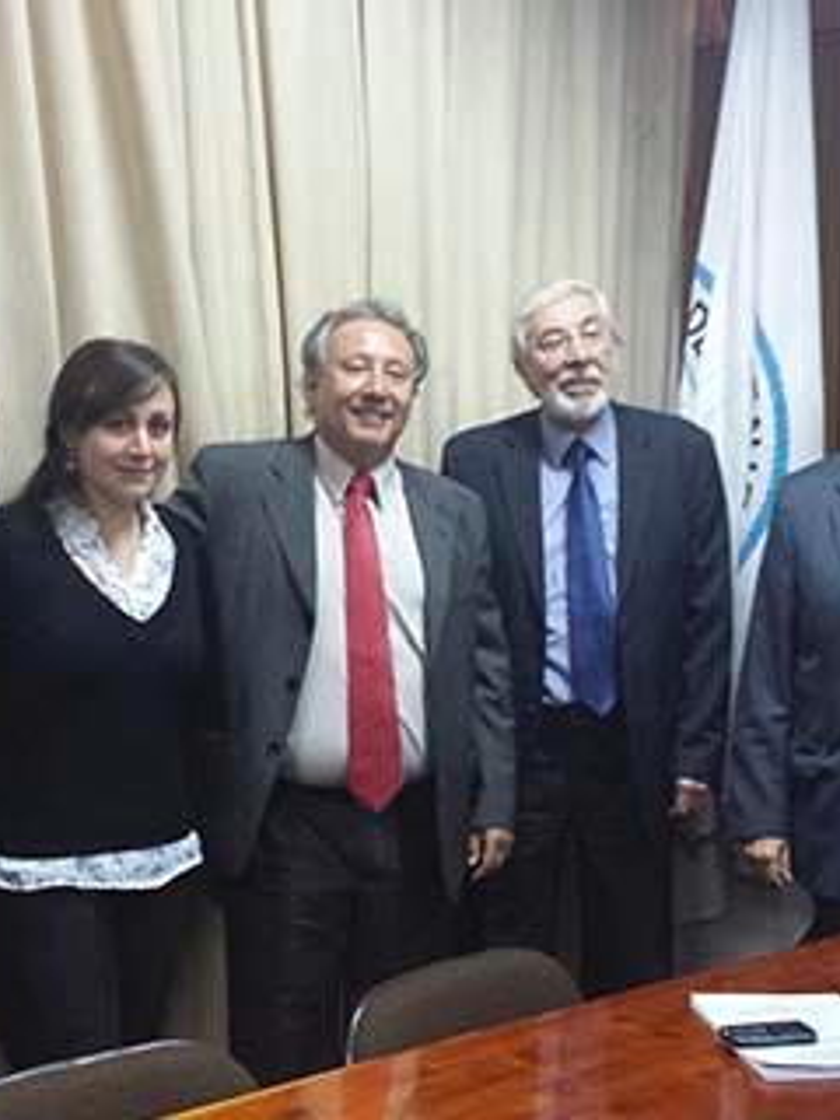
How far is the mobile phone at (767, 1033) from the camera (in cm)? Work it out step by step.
Opposite edges: (717, 1037), (816, 1032)
Real span parallel to the image plane ~ 11.3 cm
Span in pixels = sqrt((816 - 717)**2 + (1037 - 1032)**2) = 99 px
Focal length ~ 1780 px
Distance from the camera = focal length * real span / span in pixels = 1780 * 11.3 / 99 = 203.2 cm
